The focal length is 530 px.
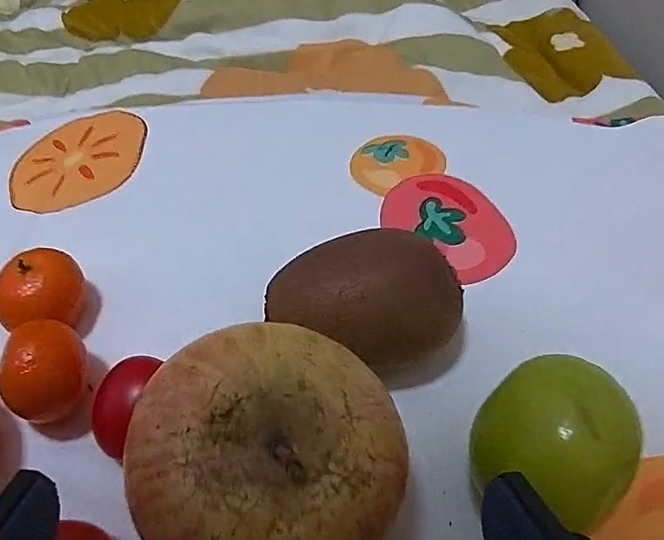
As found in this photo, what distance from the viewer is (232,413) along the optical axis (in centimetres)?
10.8

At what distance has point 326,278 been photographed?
167 millimetres

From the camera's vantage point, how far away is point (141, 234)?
0.737 ft

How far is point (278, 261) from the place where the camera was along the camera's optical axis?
0.703 ft

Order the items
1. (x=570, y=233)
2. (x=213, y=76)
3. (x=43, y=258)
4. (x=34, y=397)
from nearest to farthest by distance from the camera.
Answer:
(x=34, y=397) < (x=43, y=258) < (x=570, y=233) < (x=213, y=76)

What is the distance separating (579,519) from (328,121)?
0.22 meters

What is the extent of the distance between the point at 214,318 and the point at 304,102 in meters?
0.15

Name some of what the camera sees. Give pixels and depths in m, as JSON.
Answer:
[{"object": "kiwi", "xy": [365, 294], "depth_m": 0.163}, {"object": "striped flowered quilt", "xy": [265, 18], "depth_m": 0.675}, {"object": "big yellow-red apple", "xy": [265, 462], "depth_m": 0.104}]

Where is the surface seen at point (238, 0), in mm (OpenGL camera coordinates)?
(-123, 395, -687)

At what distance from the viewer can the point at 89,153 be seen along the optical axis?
0.26 metres

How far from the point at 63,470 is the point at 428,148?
0.22m

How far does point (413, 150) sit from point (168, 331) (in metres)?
0.15

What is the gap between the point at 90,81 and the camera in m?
0.66

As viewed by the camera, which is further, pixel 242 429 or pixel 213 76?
pixel 213 76

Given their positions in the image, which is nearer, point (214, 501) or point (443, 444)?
point (214, 501)

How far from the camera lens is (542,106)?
0.58 meters

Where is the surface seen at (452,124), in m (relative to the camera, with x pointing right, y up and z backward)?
(0.066, 0.079, -0.274)

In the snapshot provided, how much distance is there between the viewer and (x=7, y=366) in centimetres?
15.1
